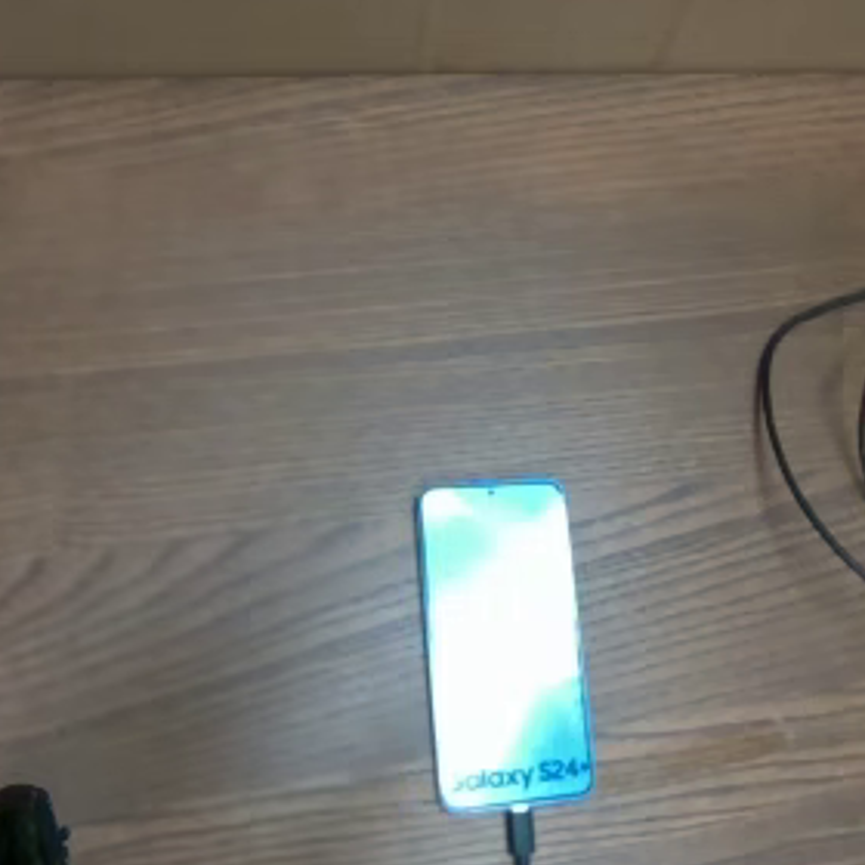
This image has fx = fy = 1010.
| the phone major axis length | 6 inches |
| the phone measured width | 3 inches |
